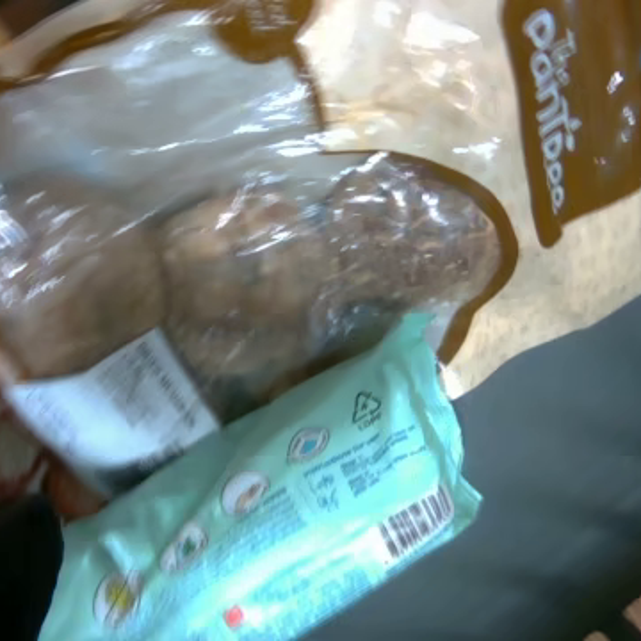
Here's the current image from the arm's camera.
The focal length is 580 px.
(1) Can you confirm the teal pouch at (241, 551) lies to the right of the end effector? (yes/no)
Solution: No
(2) Sideways adjustment for the white label at (118, 415)? Measure in inches.
Solution: 2.3 to the left
(3) Teleop check: in the wrist view, should I jog up or down to line up with the teal pouch at (241, 551), and how far? Measure in inches.
Solution: 1.4 down
(4) How far must I push the gripper forward so the fingertips line up with the white label at (118, 415)? Measure in inches. Just the number.
Solution: 1.8
(5) how much further forward from the fingertips to the teal pouch at (241, 551)
Measure in inches. Just the number.
Solution: 1.1
